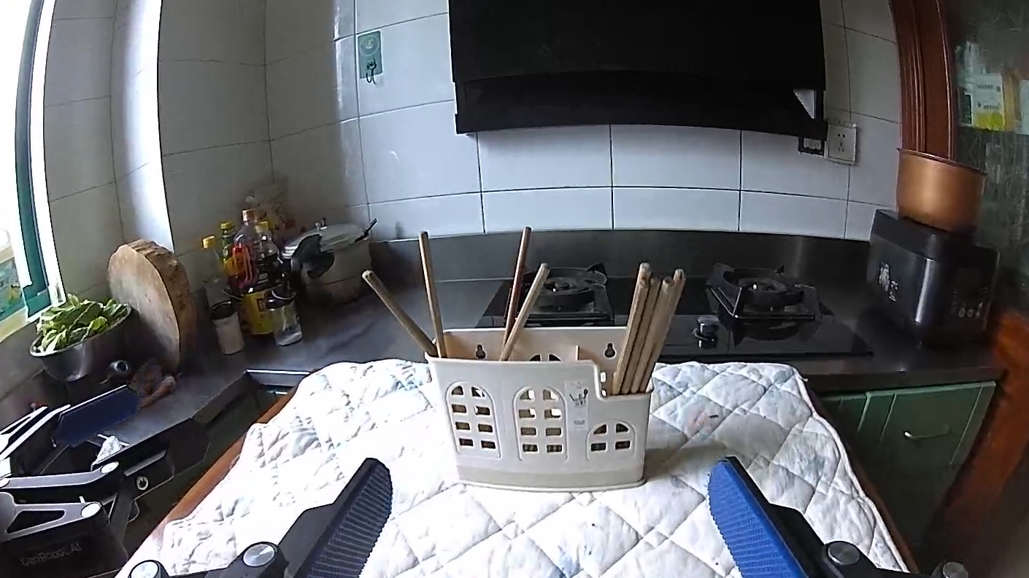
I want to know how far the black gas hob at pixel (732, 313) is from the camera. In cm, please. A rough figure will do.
83 cm
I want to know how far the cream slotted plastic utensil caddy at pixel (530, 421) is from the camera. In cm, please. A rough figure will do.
39 cm
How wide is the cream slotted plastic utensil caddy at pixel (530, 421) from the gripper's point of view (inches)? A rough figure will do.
7 in
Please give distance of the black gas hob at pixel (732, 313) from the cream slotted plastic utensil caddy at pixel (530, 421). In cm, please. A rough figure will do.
60 cm
